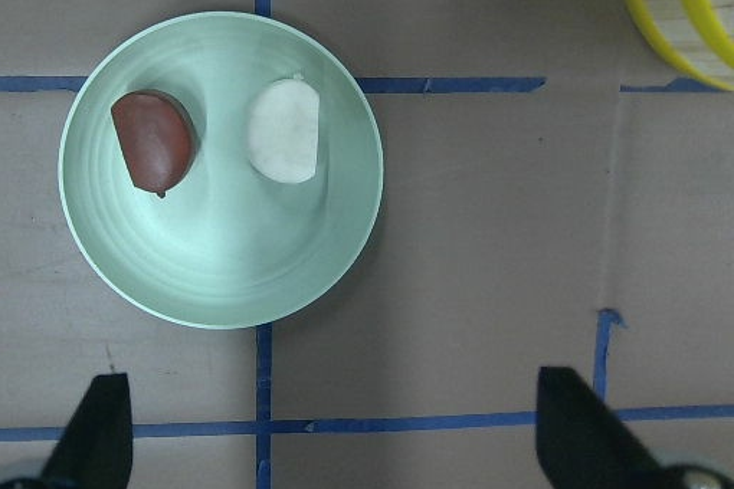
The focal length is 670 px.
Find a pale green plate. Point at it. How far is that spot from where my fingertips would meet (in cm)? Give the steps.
Where the fingertips would meet: pixel (329, 389), depth ≈ 16.0 cm
Pale green plate: pixel (236, 249), depth ≈ 44.4 cm
Forward = object depth - fingertip depth = 44.4 - 16.0 = 28.4 cm
Right of the fingertips ≈ -3.9 cm
Down from the fingertips ≈ 0.8 cm
Straight-line distance = sqrt(forward^2 + right^2 + down^2) = sqrt(28.4^2 + (-3.9)^2 + 0.8^2) = 28.7 cm
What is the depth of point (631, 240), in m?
0.46
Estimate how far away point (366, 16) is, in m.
0.43
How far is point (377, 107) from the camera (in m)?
0.44
